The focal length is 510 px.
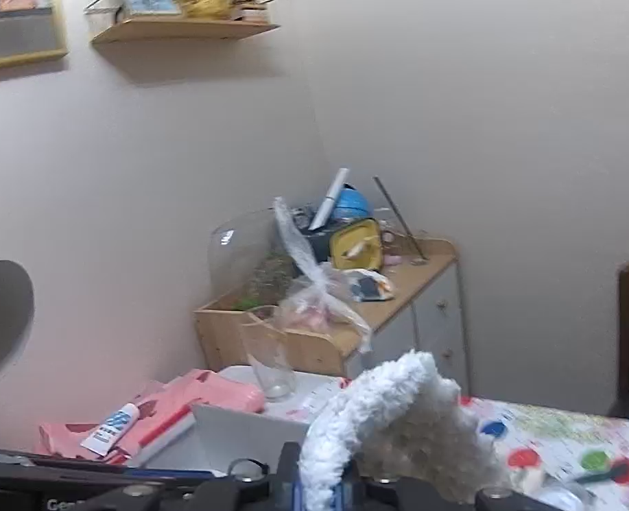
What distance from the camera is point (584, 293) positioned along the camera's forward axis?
111.8 cm

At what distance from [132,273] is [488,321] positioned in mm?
895

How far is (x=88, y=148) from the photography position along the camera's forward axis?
833 mm

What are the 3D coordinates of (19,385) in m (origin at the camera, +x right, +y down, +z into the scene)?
(-0.476, 0.192, 0.703)

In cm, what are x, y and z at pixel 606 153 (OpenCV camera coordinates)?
(64.6, -25.0, 99.7)

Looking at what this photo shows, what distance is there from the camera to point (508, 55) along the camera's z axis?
1.060 metres

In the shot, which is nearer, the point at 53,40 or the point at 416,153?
the point at 53,40

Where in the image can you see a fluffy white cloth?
(398, 416)

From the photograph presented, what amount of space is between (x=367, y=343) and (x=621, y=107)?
0.767 metres

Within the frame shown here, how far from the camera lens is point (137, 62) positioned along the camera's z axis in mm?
918

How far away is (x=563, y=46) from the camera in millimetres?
980

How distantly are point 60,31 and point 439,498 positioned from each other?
93.2 centimetres

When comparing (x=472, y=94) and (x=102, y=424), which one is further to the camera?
(x=472, y=94)

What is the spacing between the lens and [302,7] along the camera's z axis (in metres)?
1.306

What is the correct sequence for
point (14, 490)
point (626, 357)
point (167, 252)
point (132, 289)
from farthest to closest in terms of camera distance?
point (626, 357)
point (167, 252)
point (132, 289)
point (14, 490)

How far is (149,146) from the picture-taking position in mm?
945

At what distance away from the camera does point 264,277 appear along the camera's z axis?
3.411 feet

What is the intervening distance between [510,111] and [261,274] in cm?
68.0
